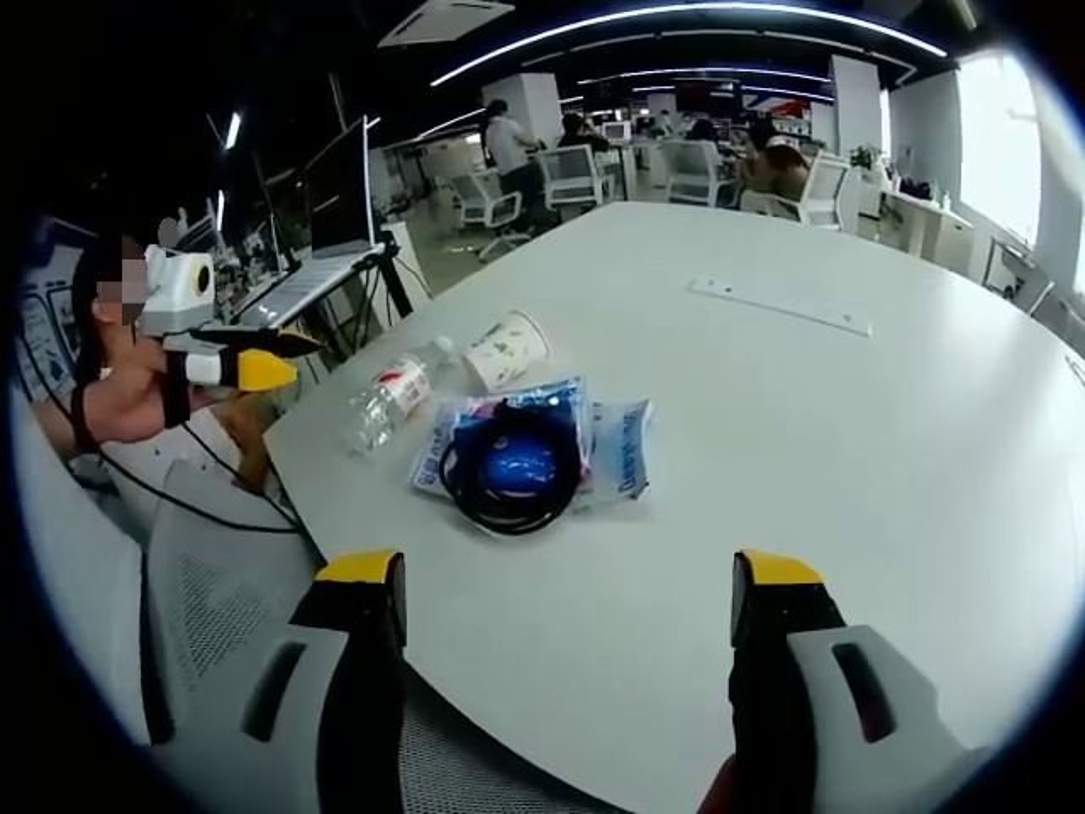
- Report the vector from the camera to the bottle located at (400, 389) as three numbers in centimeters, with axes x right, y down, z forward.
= (-17.0, -0.9, 36.4)
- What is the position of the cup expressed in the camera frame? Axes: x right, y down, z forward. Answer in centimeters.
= (-4.5, -5.7, 37.2)
